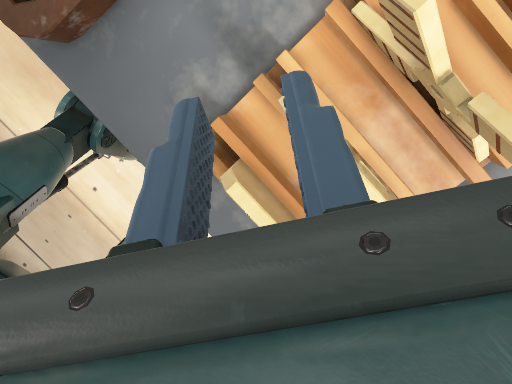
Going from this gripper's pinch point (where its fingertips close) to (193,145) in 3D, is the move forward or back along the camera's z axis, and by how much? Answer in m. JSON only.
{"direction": "back", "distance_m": 0.027}

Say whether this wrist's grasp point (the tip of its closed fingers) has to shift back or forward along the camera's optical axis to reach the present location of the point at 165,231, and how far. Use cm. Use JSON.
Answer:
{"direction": "back", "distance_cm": 5.5}

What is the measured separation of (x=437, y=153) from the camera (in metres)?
0.304

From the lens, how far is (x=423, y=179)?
12.27 inches

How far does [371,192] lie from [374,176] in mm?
69

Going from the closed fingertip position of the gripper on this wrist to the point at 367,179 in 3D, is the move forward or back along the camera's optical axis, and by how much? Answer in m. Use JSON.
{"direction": "forward", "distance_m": 0.051}

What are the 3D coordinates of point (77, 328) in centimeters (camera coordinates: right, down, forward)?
(-2.9, 2.2, 6.2)

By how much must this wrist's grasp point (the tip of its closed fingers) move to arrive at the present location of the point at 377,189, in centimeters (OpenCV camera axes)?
(6.9, 3.1, 5.6)

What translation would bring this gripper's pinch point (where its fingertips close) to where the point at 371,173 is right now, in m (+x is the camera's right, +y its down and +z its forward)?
(0.084, 0.020, 0.116)

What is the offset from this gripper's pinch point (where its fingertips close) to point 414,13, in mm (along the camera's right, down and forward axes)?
(68, -40, 6)

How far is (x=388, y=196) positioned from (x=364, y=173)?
3.2 cm

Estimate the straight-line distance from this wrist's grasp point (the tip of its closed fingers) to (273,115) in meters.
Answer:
0.172

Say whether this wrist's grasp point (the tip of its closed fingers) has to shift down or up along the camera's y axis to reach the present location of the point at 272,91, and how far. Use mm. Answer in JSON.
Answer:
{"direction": "up", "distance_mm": 42}

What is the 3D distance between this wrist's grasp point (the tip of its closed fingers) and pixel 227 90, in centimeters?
18.6

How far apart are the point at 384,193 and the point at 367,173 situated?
0.015 metres

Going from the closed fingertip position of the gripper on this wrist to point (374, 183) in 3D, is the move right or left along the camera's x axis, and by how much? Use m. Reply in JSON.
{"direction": "right", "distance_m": 0.071}

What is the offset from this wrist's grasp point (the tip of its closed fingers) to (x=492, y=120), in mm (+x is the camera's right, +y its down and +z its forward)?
(116, -1, 33)

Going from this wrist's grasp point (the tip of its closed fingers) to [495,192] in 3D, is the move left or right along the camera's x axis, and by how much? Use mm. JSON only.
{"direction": "right", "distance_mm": 42}

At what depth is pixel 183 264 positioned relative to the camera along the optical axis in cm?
6.7

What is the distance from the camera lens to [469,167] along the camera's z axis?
0.277 metres
